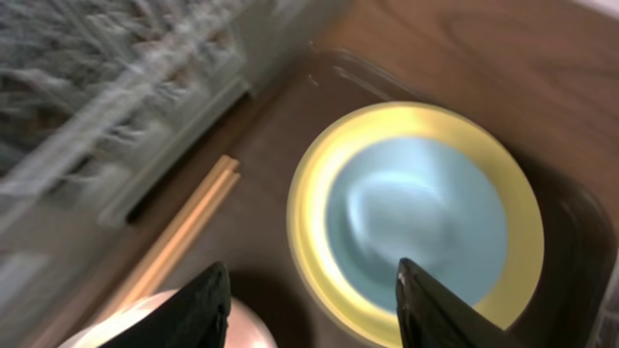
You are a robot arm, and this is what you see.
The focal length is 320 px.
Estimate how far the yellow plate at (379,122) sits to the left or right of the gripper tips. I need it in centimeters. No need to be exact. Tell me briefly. 6 cm right, roughly.
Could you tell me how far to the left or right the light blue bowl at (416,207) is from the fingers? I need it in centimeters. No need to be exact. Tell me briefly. I'd say 9 cm right.
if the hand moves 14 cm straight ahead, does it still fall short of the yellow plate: yes
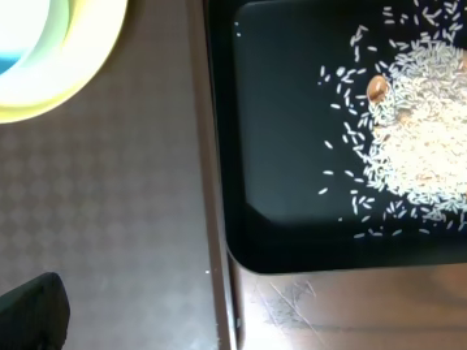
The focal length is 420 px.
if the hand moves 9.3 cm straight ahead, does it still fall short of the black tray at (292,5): yes
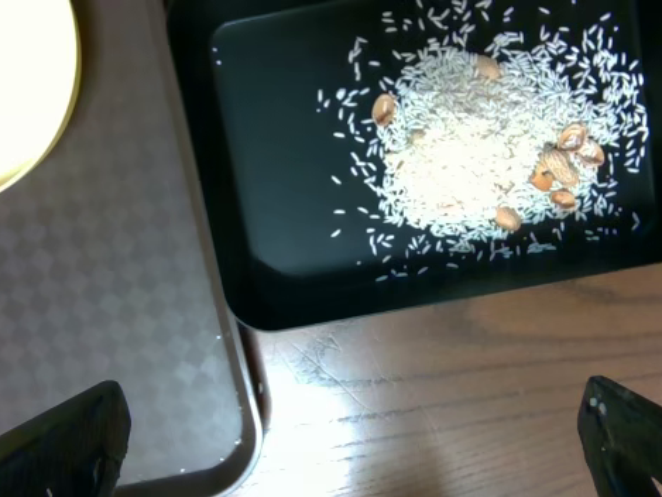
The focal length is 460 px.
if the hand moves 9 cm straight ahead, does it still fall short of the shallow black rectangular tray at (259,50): yes
